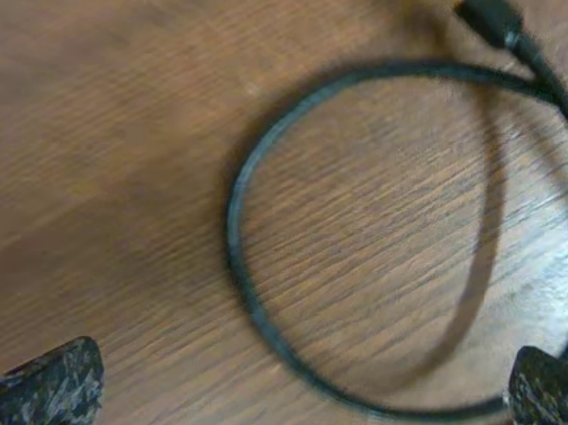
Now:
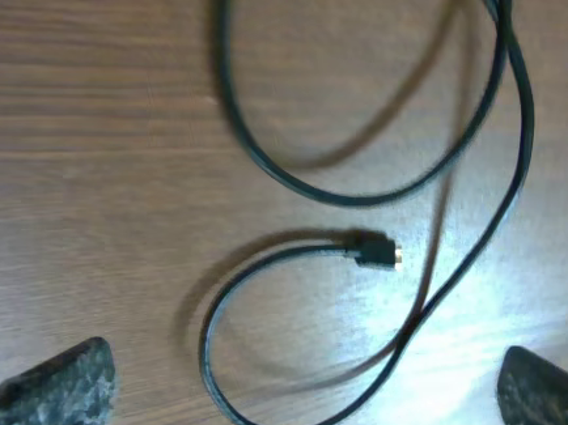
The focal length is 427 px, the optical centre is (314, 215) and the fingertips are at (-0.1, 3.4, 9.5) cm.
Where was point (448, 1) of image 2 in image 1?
[480, 113]
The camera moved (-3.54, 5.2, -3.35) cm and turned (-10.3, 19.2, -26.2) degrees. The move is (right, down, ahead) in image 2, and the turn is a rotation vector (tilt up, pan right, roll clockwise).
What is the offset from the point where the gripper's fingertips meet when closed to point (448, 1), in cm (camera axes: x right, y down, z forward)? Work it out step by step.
Match in image 1: (480, 113)
Lens distortion: small
With the camera's turn undone = (480, 113) rotated by (10.3, -19.2, 26.2) degrees = (380, 93)
Shift in y = 93 - 1 = 92 px
Pixels from centre = 93 - 215 = -122 px
Depth = (focal length * move down - pixels from centre * move ahead) / shift = (427 * 5.2 - (-122) * (-3.35)) / 92 = (2220.4 - 408.7) / 92 = 1811.7 / 92 = 19.7 cm
Right of the camera = (x - centre x) * depth / focal length = (448 - 314) * 19.7 / 427 = 6.2 cm
Down from the camera = (y - centre y) * depth / focal length = (1 - 215) * 19.7 / 427 = -9.9 cm
Offset = (right, down, depth) - fingertips = (6.2, -9.9, 19.7) - (-0.1, 3.4, 9.5) = (6.3, -13.3, 10.2) cm
If I closed now, would that point be between the fingertips? no
